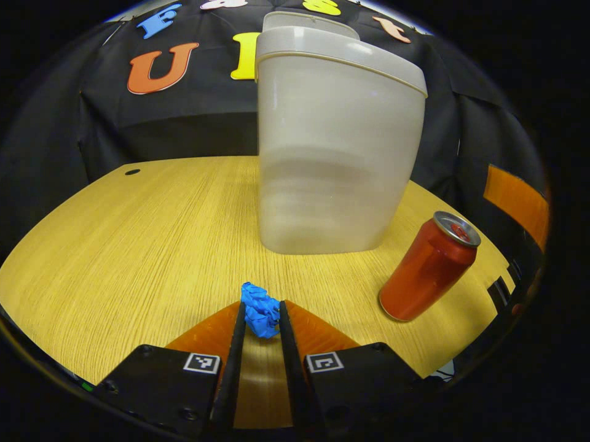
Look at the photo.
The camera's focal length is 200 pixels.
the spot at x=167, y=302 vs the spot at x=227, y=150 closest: spot at x=167, y=302
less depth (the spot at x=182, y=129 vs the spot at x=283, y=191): spot at x=283, y=191
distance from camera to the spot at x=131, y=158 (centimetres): 53.4
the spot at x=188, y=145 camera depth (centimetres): 57.4
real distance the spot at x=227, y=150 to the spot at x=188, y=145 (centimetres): 14.6
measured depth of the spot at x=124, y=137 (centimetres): 47.2
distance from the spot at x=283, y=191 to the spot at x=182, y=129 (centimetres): 60.8
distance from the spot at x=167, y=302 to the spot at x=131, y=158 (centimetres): 74.7
